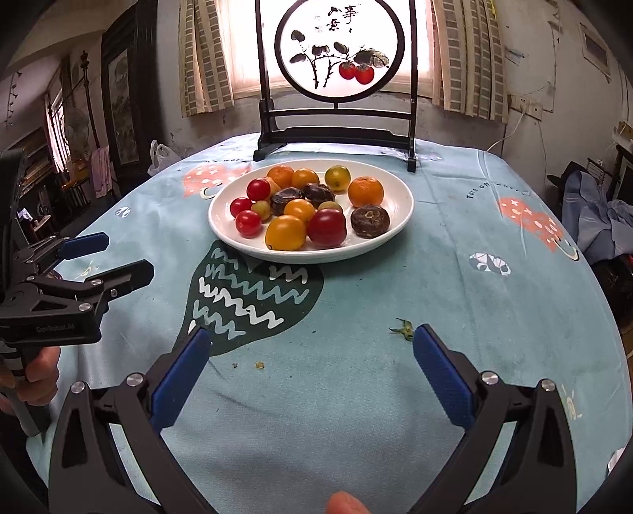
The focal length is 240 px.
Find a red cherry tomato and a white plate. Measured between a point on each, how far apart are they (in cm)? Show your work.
Red cherry tomato: pixel (247, 222), depth ≈ 25.8 cm
White plate: pixel (398, 202), depth ≈ 29.2 cm
Offset in the image plane ≈ 18.4 cm
Depth offset = 29.2 − 25.8 = 3.4 cm
Total distance = √(offset in the image plane² + depth offset²) = √(18.4² + 3.4²) = 18.7 cm
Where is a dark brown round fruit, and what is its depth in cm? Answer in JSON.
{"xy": [370, 220], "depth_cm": 24.8}
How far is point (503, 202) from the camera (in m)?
0.305
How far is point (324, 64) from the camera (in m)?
0.408
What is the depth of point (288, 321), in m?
0.195
